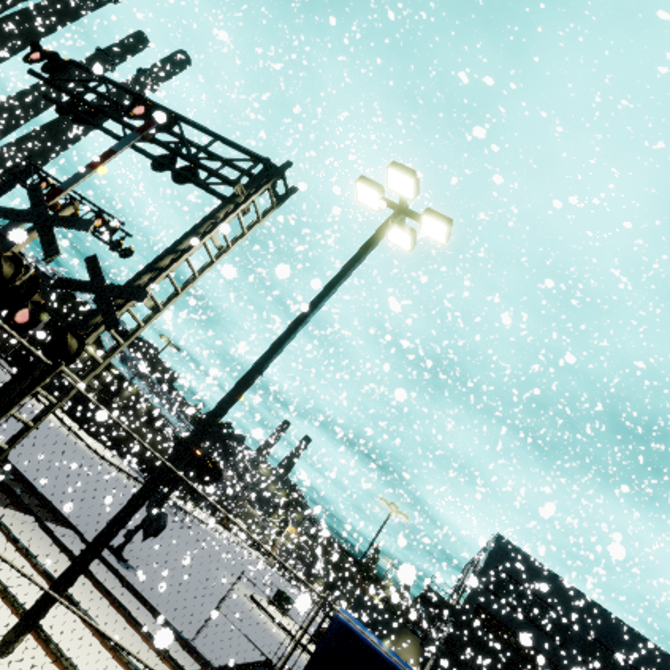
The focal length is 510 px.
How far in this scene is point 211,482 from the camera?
1865cm

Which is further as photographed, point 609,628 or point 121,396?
point 121,396

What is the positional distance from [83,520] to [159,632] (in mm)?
16275

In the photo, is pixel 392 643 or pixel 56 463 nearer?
pixel 56 463

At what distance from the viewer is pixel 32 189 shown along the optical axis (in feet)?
31.7

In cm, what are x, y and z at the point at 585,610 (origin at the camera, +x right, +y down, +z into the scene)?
(2048, 2187, 4277)

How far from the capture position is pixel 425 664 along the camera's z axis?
49.3m

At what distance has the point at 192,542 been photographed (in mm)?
39867

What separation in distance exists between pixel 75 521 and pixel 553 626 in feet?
129

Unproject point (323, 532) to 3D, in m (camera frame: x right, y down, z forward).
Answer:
(-0.14, 3.45, 9.76)

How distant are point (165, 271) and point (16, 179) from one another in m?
21.2

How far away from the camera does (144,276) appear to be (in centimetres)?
1012

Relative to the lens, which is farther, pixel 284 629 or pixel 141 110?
pixel 284 629

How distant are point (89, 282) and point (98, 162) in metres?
2.46

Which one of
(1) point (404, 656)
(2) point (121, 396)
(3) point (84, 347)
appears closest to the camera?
(3) point (84, 347)

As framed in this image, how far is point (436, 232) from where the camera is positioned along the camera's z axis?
1073cm

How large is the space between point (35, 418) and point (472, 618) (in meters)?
43.4

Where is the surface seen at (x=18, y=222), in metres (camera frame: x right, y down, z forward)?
(-5.61, -2.11, 9.41)

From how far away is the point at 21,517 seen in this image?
13.6 metres

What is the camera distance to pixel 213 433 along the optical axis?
19062 millimetres

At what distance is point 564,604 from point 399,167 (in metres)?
45.3

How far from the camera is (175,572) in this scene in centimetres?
2263

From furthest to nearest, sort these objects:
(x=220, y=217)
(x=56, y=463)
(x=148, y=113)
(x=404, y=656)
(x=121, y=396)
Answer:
(x=121, y=396)
(x=404, y=656)
(x=56, y=463)
(x=148, y=113)
(x=220, y=217)
